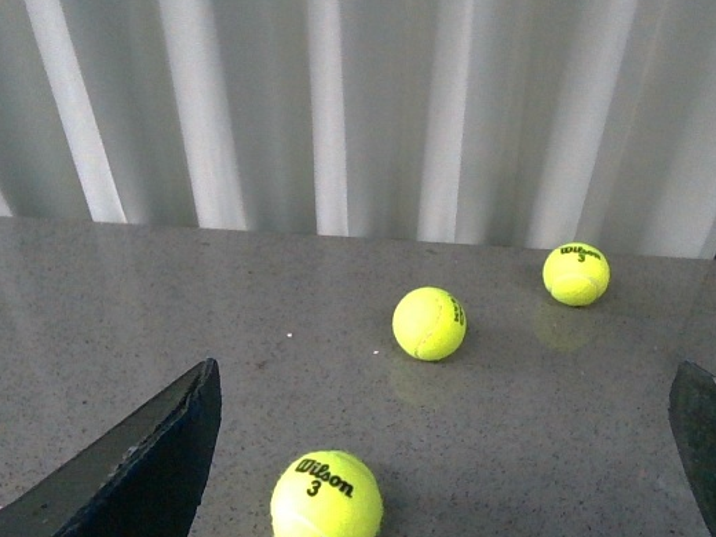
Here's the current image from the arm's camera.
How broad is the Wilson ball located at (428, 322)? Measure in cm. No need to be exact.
7

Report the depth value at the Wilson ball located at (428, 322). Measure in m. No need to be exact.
0.48

